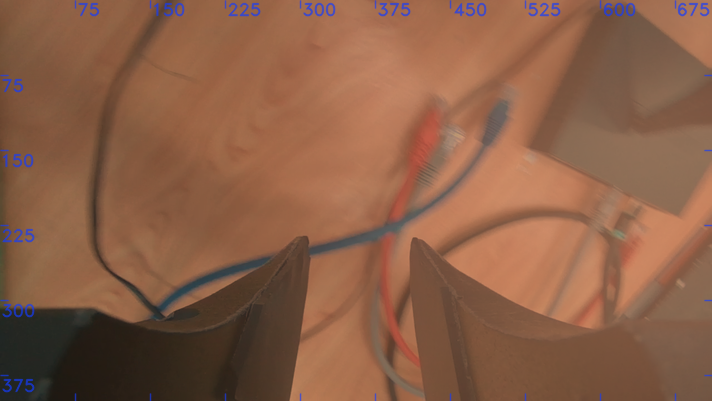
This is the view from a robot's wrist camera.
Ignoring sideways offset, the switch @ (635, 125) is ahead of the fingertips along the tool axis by 12.1 cm.
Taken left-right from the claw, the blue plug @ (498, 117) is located 8.8 cm right.
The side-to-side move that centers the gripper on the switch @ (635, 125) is 19.0 cm right.
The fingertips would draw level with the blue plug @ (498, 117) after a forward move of 10.9 cm.
